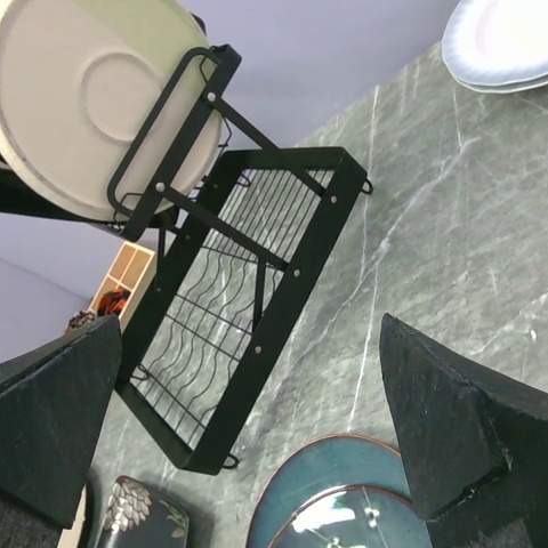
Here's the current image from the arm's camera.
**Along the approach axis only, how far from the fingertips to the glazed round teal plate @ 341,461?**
4.4 centimetres

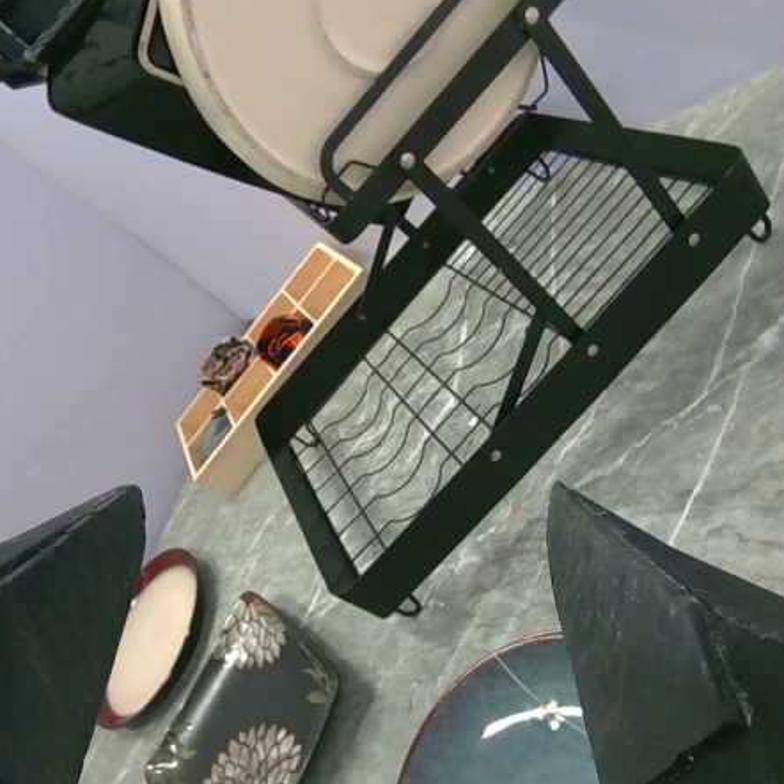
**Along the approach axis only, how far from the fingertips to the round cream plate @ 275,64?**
26.0 centimetres

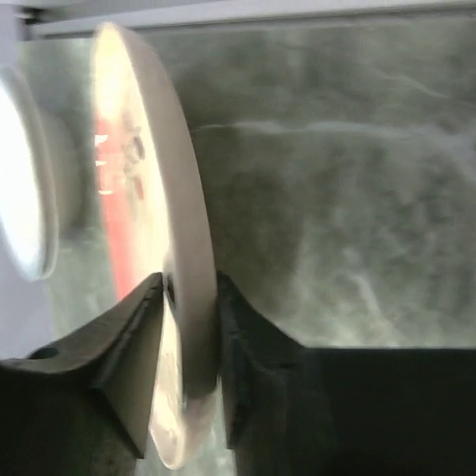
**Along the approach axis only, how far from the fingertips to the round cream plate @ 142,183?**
8.4 centimetres

